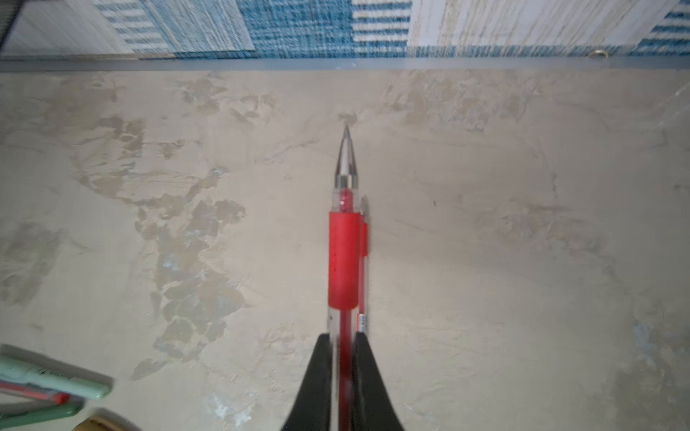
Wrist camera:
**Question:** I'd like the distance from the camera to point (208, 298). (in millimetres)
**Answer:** Close to 234 mm.

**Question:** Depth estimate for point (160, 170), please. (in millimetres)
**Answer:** Maybe 288 mm.

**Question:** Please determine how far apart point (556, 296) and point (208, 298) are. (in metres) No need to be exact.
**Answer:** About 0.31 m.

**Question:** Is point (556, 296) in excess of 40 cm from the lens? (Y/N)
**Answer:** N

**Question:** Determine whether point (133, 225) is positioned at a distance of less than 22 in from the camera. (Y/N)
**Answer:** Y

